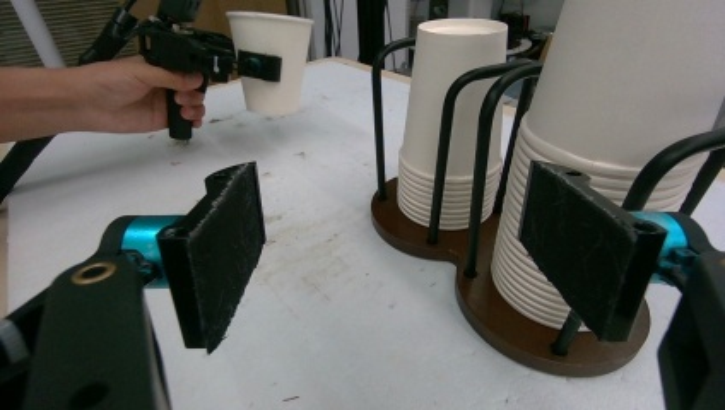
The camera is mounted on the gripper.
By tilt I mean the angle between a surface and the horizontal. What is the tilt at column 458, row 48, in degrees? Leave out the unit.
83

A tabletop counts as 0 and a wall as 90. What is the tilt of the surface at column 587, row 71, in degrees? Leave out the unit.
83

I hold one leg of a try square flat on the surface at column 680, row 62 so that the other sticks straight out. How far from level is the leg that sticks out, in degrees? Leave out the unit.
4

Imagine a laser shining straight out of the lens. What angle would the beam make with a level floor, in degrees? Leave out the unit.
35

